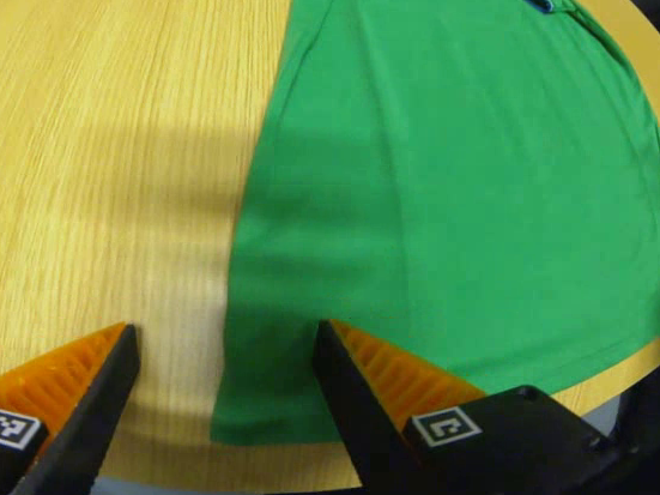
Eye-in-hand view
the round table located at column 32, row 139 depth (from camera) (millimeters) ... 140
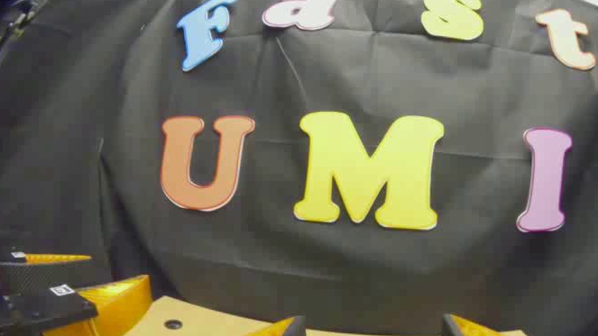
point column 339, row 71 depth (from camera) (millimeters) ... 779
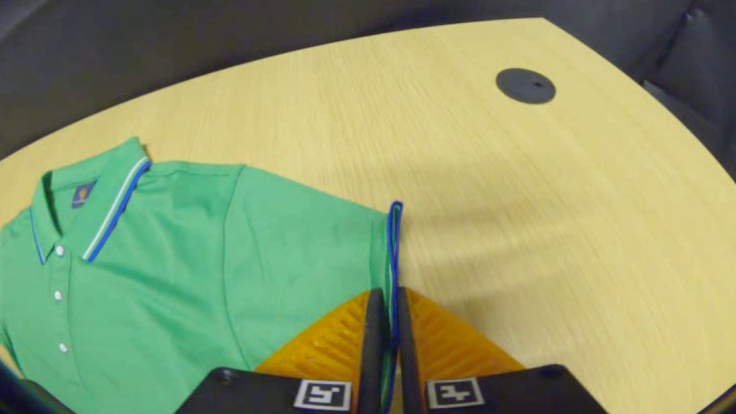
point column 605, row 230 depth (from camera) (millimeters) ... 157
